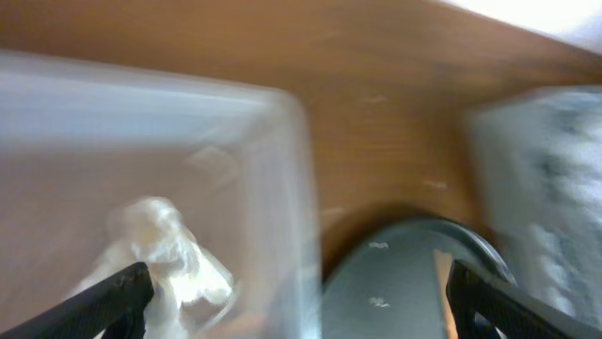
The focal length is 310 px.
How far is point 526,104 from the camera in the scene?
1.314 ft

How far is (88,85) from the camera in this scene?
23.9cm

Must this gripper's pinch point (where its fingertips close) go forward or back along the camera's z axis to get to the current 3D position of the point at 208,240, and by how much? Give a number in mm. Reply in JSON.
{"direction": "forward", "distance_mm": 167}

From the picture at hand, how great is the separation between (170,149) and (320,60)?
0.622ft

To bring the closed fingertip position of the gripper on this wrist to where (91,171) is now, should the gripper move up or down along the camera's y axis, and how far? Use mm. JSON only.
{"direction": "up", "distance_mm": 32}

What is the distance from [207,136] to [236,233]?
0.09 m

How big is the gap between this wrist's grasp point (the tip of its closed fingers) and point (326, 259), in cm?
22.4

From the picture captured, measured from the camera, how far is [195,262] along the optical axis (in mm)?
254

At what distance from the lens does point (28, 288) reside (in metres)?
0.21

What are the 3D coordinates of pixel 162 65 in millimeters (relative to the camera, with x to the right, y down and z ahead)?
(-123, -92, 267)

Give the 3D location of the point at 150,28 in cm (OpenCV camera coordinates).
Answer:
(-13.4, -12.5, 26.7)

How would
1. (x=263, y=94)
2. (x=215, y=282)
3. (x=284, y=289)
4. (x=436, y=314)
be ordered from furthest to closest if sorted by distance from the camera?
(x=436, y=314) > (x=263, y=94) > (x=284, y=289) > (x=215, y=282)

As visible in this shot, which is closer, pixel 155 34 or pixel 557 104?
pixel 155 34

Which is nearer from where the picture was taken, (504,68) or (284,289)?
(284,289)

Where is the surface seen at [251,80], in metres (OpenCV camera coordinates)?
(-0.050, -0.089, 0.303)

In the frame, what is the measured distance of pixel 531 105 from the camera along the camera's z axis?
0.40 metres

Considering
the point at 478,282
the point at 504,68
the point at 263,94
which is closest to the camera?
the point at 478,282

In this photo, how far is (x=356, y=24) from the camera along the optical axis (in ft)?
1.24

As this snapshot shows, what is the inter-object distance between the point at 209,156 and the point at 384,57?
258mm

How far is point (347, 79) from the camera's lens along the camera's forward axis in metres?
0.36

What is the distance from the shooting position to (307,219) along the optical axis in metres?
0.31

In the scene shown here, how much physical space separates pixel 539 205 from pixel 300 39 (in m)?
0.36

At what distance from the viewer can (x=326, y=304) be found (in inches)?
11.76

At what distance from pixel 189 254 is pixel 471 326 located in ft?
0.72

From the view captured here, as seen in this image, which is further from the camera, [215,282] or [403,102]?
[403,102]

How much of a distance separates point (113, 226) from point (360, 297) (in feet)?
0.79

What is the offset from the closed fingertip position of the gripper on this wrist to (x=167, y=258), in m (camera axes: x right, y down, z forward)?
(-0.107, 0.037, 0.149)
